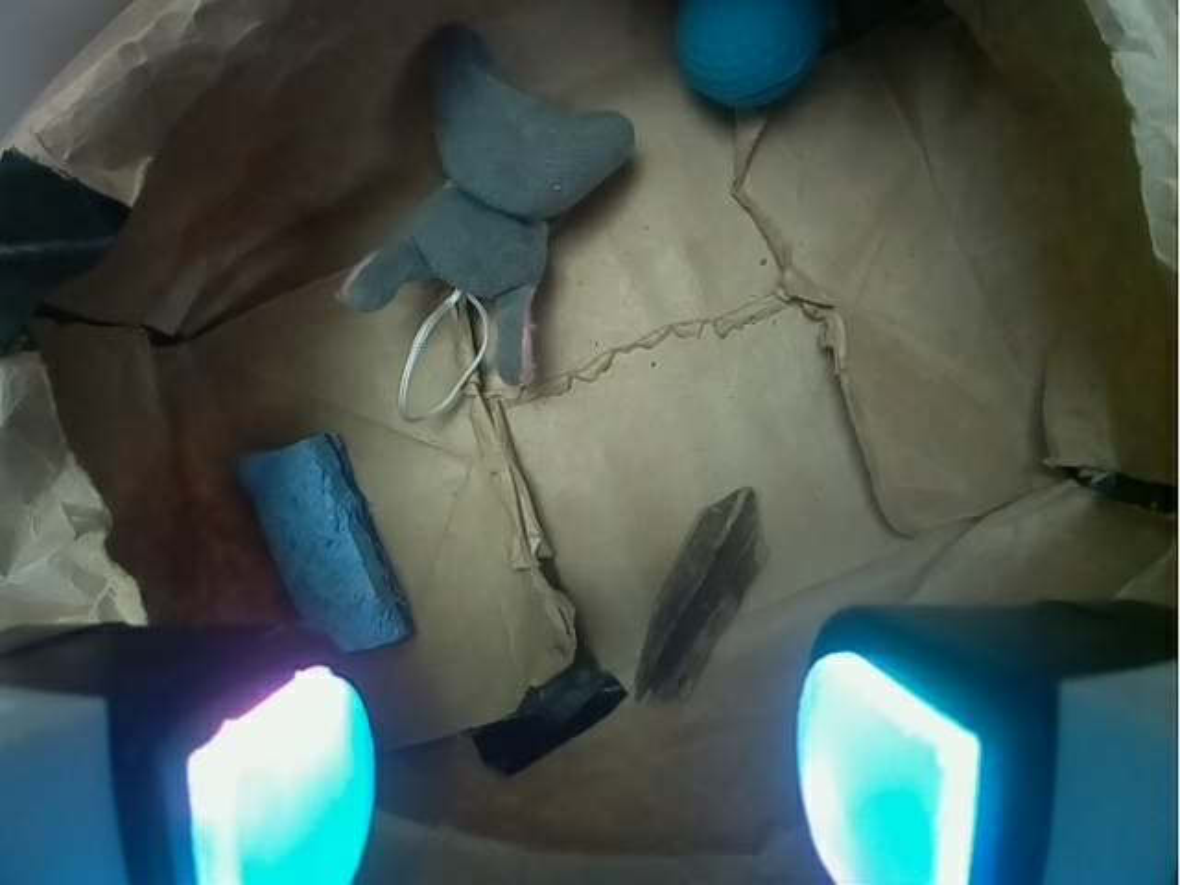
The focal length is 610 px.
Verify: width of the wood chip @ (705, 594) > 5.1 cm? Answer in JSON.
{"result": false}

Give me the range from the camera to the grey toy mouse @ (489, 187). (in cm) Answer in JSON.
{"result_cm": 16.0}

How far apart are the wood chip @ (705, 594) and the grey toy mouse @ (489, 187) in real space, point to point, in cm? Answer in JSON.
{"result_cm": 13.5}

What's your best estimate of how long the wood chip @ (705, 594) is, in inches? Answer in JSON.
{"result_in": 2.9}

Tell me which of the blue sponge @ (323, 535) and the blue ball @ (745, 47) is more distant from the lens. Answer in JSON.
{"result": "blue sponge"}

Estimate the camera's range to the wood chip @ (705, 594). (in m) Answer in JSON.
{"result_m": 0.190}

